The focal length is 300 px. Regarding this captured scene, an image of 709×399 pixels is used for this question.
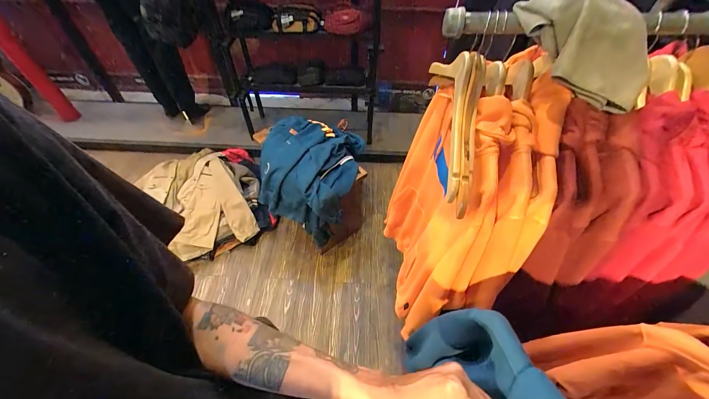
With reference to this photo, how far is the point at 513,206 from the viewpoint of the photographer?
1.732 feet

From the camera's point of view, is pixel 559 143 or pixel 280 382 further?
pixel 559 143

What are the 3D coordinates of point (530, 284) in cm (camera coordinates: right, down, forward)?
(40.3, 19.5, 68.5)

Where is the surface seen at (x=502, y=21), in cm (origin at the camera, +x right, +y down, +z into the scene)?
(23.5, -28.2, 47.5)

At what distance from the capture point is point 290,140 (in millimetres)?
1423

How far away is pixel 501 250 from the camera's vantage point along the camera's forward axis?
1.906 ft

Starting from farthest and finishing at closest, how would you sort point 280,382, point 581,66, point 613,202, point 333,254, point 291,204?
point 333,254 > point 291,204 > point 613,202 > point 581,66 > point 280,382

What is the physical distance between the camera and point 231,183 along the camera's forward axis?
5.464ft

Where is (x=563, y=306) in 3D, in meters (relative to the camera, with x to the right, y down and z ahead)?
(0.477, 0.244, 0.685)

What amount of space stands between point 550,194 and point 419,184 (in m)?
0.44

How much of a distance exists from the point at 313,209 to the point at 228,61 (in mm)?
1425

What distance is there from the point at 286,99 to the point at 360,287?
1700 mm

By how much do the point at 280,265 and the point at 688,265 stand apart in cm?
148.0

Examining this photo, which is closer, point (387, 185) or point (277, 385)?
point (277, 385)

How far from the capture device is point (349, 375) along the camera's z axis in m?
0.33

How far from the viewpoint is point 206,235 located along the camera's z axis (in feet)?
5.34

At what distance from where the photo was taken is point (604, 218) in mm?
524

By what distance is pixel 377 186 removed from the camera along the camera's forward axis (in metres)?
2.03

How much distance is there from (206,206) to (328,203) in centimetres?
79.5

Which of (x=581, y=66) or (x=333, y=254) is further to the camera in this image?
(x=333, y=254)

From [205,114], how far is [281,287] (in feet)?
5.17

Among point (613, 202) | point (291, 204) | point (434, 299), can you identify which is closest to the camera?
point (613, 202)

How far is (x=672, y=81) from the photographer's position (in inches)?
20.58
